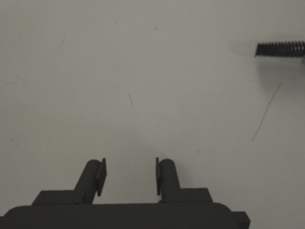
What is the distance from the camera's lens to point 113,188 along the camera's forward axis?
5.58 inches

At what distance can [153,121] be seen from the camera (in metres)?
0.141

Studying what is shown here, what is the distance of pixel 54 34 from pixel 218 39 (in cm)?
17.6

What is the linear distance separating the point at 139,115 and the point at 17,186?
14.1 centimetres

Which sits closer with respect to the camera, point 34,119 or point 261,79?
point 261,79

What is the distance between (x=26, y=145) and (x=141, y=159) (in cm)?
12.7

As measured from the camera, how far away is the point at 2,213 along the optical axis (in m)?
0.181

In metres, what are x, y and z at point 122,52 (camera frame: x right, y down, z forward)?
(-0.027, -0.055, 0.167)

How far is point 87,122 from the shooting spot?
0.165m

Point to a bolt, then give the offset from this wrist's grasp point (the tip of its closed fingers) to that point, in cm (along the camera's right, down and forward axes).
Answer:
(281, 49), offset (8.8, -7.1, -1.8)

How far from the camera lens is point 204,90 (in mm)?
132

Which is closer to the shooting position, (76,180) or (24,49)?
(76,180)

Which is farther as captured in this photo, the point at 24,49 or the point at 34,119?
the point at 24,49

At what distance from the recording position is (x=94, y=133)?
0.160 m

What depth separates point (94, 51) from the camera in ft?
0.594

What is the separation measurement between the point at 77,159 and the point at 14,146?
0.086 metres

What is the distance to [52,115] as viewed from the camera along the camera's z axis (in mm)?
184

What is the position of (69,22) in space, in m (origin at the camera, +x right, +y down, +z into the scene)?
(-0.090, -0.099, 0.205)
